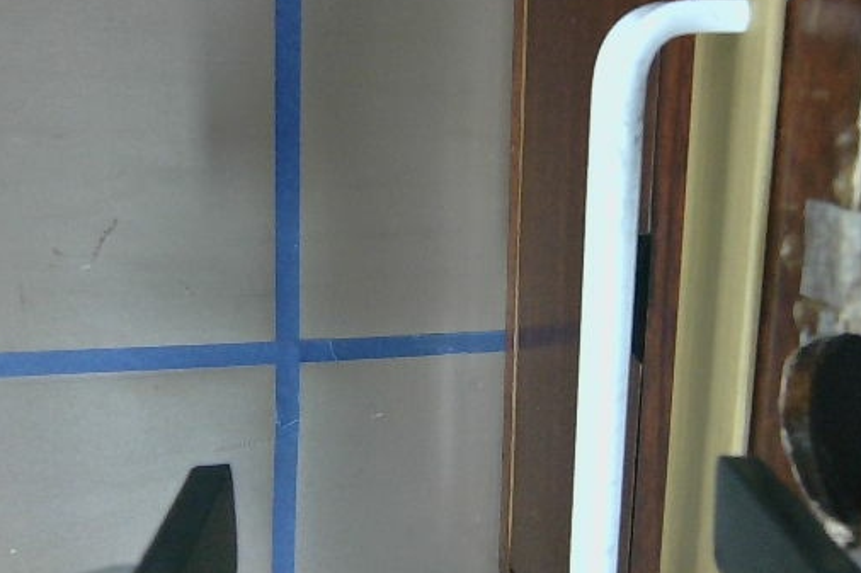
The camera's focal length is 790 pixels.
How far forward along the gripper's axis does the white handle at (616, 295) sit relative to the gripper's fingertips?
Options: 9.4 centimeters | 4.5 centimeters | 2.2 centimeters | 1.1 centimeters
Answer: 2.2 centimeters
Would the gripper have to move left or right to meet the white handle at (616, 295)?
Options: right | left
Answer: right
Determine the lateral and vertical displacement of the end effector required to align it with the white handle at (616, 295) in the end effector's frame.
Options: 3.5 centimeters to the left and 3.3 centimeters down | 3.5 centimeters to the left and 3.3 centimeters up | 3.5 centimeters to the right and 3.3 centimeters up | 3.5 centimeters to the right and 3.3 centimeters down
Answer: 3.5 centimeters to the right and 3.3 centimeters up
